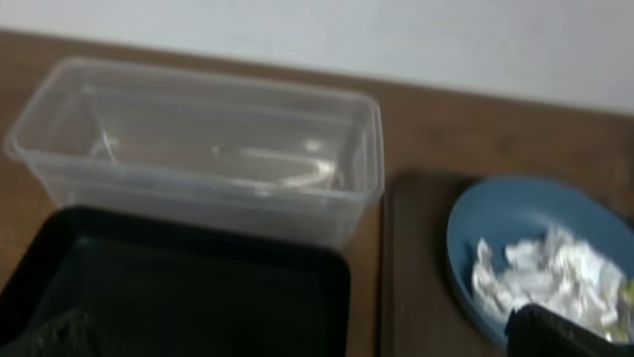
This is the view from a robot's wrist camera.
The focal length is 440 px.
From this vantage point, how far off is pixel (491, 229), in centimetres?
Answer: about 46.8 centimetres
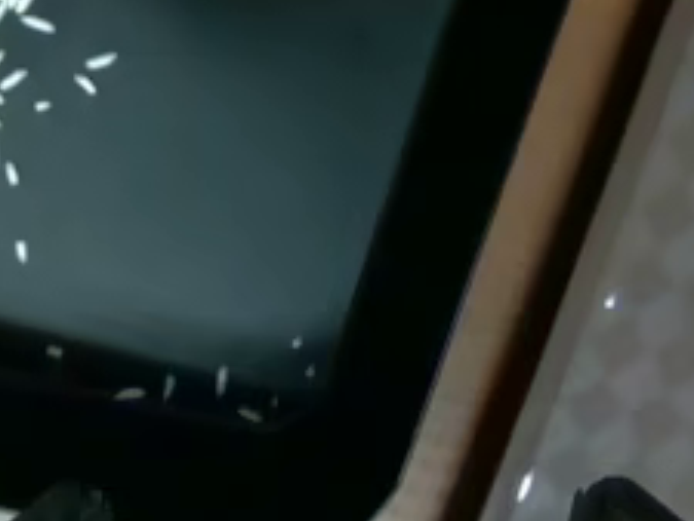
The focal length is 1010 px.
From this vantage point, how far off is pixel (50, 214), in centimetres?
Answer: about 21.6 centimetres
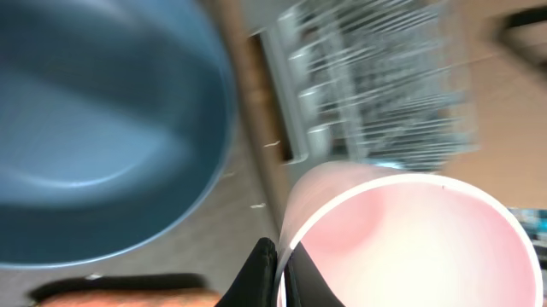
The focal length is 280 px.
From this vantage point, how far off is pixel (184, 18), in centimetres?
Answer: about 21.4 centimetres
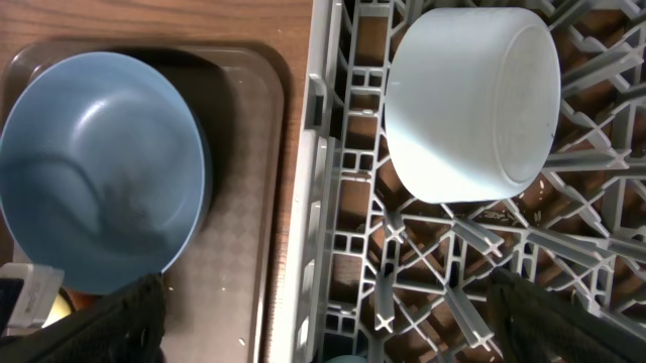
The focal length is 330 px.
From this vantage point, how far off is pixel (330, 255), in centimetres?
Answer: about 27.0 centimetres
